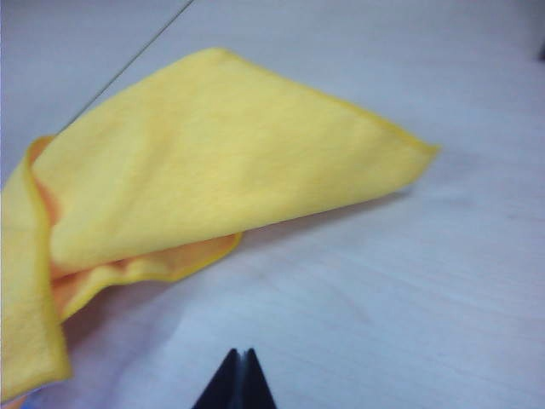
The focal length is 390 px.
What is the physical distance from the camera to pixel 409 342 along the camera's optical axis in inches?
7.02

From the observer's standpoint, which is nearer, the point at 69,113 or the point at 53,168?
the point at 53,168

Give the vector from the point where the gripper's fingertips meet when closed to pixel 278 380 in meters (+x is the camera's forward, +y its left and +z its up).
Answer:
(0.081, -0.010, -0.043)

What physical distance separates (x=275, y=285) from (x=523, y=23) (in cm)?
28.6

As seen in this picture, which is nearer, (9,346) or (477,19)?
(9,346)

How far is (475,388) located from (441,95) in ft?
0.619

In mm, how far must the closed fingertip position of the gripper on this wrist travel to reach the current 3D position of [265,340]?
97

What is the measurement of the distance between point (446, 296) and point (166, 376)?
0.140m

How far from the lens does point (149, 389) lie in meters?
0.183

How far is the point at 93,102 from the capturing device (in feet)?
1.071

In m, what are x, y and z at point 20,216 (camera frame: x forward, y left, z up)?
(0.224, 0.148, -0.008)

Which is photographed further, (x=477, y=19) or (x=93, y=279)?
(x=477, y=19)

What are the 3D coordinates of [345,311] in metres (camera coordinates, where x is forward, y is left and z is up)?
(0.191, -0.033, -0.053)

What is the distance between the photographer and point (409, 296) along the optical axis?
19.1 cm

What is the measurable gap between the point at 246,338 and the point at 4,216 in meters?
0.163

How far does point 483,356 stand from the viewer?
17.0 cm

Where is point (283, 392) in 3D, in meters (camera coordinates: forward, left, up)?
(0.174, -0.003, -0.084)

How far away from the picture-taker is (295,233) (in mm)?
222

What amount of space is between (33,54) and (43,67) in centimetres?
3.6

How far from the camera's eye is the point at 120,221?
0.633ft

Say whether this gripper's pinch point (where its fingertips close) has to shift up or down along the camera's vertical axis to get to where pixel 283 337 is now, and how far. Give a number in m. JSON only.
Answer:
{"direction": "down", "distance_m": 0.028}

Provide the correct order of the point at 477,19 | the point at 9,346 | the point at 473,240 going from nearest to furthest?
the point at 9,346 → the point at 473,240 → the point at 477,19

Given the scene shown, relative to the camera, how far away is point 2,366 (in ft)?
0.539

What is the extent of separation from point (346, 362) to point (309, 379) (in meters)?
0.018

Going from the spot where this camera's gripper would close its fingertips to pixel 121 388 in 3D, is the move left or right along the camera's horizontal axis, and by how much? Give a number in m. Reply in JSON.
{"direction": "left", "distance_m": 0.065}

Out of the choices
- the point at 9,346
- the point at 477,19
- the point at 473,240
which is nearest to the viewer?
the point at 9,346

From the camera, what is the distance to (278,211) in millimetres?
203
